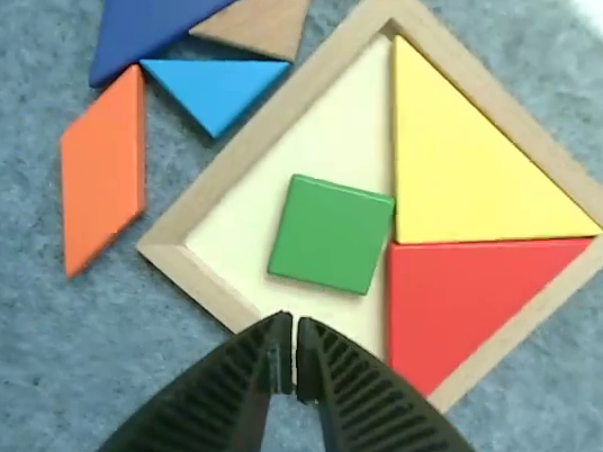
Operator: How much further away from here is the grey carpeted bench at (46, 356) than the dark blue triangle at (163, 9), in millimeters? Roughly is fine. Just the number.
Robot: 29
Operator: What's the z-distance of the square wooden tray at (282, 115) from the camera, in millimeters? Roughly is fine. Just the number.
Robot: 167
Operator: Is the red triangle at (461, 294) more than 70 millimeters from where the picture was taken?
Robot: yes
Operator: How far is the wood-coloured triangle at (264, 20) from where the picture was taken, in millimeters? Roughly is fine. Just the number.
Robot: 162
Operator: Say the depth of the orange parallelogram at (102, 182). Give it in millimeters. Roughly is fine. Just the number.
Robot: 171
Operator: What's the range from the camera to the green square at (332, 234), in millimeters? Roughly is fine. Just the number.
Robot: 169
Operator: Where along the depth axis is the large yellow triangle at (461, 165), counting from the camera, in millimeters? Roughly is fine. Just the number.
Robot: 163
